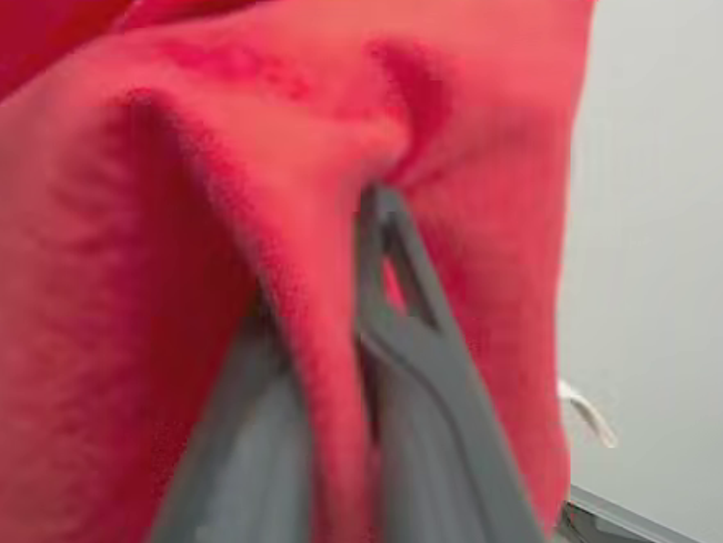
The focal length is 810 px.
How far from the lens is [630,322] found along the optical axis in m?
0.649

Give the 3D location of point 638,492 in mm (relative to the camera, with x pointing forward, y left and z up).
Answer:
(713, -235, -187)

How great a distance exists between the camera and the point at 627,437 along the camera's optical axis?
69.4 centimetres

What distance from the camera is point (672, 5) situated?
53.5 centimetres

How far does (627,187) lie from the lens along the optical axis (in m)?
0.603

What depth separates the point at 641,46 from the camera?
0.555 meters

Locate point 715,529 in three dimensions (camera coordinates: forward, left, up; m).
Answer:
(0.694, -0.292, -0.212)

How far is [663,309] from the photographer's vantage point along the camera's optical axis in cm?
63.3

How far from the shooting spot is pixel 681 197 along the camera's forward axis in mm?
588

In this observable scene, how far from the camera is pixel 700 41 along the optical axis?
21.10 inches

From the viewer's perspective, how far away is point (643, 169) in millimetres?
593
